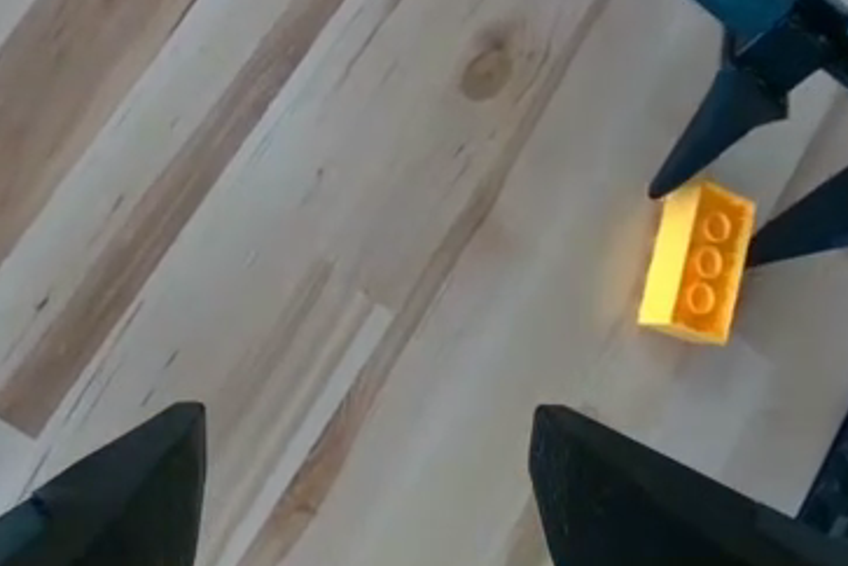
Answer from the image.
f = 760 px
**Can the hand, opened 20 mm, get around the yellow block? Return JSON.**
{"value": false}

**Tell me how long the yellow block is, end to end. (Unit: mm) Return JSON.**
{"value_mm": 68}

